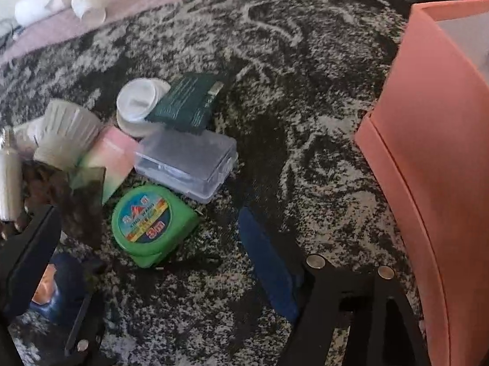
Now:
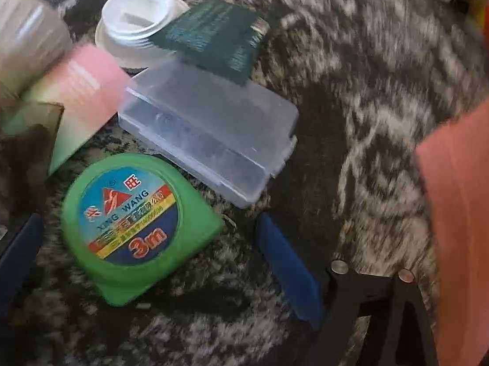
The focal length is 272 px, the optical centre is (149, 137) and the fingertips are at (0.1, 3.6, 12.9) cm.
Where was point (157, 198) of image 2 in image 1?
[158, 206]
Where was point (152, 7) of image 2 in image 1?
[147, 92]
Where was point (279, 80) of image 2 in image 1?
[234, 121]
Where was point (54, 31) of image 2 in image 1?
[90, 121]
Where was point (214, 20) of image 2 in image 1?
[183, 94]
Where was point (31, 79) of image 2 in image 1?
[82, 153]
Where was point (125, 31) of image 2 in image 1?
[131, 115]
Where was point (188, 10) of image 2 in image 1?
[169, 89]
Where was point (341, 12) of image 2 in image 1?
[287, 47]
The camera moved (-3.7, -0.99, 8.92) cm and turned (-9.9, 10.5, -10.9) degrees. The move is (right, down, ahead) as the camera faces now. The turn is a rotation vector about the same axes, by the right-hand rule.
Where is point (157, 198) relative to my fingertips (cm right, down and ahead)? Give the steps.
Same point in image 1: (158, 206)
Lens distortion: small
Without the rotation = (158, 206) rotated by (9.9, -10.5, 10.9) degrees = (100, 154)
Shift in x = 100 - 157 = -57 px
Pixels from centre = 100 - 149 = -49 px
Depth = (focal length × move right - pixels from centre × move ahead) / shift = (272 × (-3.7) - (-49) × 8.92) / (-57) = (-1006.4 - (-437.08)) / (-57) = -569.32 / (-57) = 10.0 cm
Right of the camera = (x - centre x) × depth / focal length = (157 - 149) × 10.0 / 272 = 0.3 cm
Down from the camera = (y - centre y) × depth / focal length = (198 - 137) × 10.0 / 272 = 2.2 cm
From the fingertips = (right, down, depth) - fingertips = (0.3, 2.2, 10.0) - (0.1, 3.6, 12.9) = (0.2, -1.4, -2.9) cm
Would the fingertips close on that exact spot? no
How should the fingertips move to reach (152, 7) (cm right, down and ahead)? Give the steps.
Same point in image 1: (147, 92)
Lens distortion: large, but it mostly cancels out here
Without the rotation = (147, 92) rotated by (9.9, -10.5, 10.9) degrees = (109, 36)
Shift in x = 109 - 152 = -43 px
Pixels from centre = 109 - 149 = -40 px
Depth = (focal length × move right - pixels from centre × move ahead) / shift = (272 × (-3.7) - (-40) × 8.92) / (-43) = (-1006.4 - (-356.8)) / (-43) = -649.6 / (-43) = 15.1 cm
Right of the camera ≈ 0.2 cm
Down from the camera ≈ -7.9 cm
From the fingertips = (right, down, depth) - fingertips = (0.2, -7.9, 15.1) - (0.1, 3.6, 12.9) = (0.1, -11.5, 2.2) cm
Would the fingertips close on that exact spot? no
